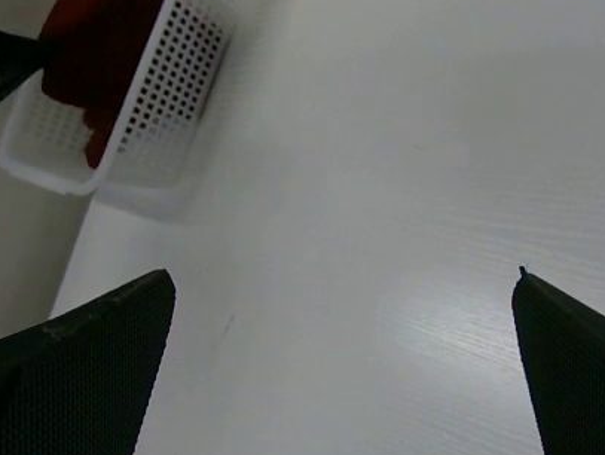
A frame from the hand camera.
(1) I'd like to know the distance between the surface at (42,414) and the surface at (433,411). Tell me briefly.
Solution: Around 33 centimeters, point to point.
(2) What distance is the surface at (449,156) from the camera at? Tell me briefly.
Solution: Roughly 43 centimeters from the viewpoint.
(3) How far does the camera sit from the surface at (583,418)? Tell me briefly.
Solution: About 10 centimeters.
(4) Distance, the surface at (583,418) to the surface at (538,217)? Tell me briefly.
Solution: They're about 30 centimeters apart.
(5) Estimate how far the surface at (449,156) lies from the surface at (329,136) in the physical scene. Tell me briefly.
Solution: I'd say 13 centimeters.
(6) Of the surface at (538,217) and the surface at (329,136), which has the smaller depth? Tell me briefly.
Solution: I'd say the surface at (538,217).
(7) Could you estimate how far the surface at (42,414) is from the camera? Tell me briefly.
Solution: Around 10 centimeters.
